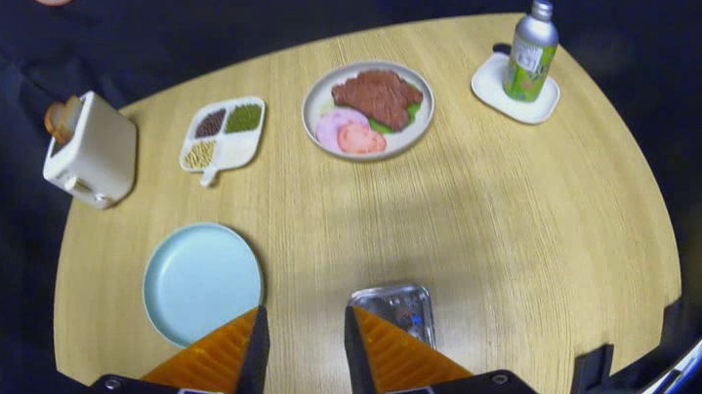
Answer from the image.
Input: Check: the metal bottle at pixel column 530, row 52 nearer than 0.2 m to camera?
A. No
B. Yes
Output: A. No
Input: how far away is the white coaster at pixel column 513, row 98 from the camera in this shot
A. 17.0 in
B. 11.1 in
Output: A. 17.0 in
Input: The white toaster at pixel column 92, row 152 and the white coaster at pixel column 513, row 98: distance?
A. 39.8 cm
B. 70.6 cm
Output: B. 70.6 cm
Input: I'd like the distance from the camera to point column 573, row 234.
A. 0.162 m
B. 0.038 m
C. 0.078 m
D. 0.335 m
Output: D. 0.335 m
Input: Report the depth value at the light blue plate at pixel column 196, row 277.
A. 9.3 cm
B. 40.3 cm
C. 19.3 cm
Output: B. 40.3 cm
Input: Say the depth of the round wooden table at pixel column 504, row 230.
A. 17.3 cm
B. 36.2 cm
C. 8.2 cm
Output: B. 36.2 cm
